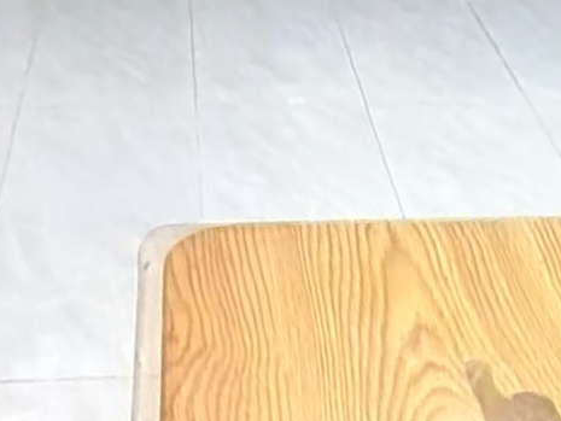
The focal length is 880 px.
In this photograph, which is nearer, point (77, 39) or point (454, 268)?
point (454, 268)

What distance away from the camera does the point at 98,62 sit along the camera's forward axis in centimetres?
216.8

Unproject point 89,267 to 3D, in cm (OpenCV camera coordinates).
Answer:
(-34.9, 10.4, 159.8)

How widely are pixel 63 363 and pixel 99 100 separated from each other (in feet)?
2.73

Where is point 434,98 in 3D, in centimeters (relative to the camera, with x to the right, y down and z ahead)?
(34.6, -25.2, 197.1)

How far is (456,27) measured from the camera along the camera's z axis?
2371 mm

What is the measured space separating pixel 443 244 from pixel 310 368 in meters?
0.13

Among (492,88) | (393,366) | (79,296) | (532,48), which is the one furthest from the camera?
(532,48)

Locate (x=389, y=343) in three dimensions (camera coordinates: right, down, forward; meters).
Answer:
(0.060, 0.074, 0.493)

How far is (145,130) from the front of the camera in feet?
6.20

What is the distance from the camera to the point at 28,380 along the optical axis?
4.483ft

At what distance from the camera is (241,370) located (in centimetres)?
47.2

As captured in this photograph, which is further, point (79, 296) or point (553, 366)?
point (79, 296)

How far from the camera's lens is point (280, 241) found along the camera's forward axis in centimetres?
55.2

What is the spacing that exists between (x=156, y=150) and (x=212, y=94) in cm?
45.4

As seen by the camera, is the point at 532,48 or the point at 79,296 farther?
the point at 532,48

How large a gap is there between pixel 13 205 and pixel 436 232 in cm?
130.6

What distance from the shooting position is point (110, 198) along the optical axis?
1.73 meters

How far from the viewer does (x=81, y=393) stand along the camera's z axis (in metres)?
1.38

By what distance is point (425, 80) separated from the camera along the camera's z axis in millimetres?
2034

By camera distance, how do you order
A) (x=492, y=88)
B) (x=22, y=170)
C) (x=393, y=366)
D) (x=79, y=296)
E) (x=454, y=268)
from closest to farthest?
(x=393, y=366) → (x=454, y=268) → (x=79, y=296) → (x=22, y=170) → (x=492, y=88)

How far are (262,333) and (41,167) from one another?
4.751 ft

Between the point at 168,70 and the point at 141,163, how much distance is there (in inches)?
14.49
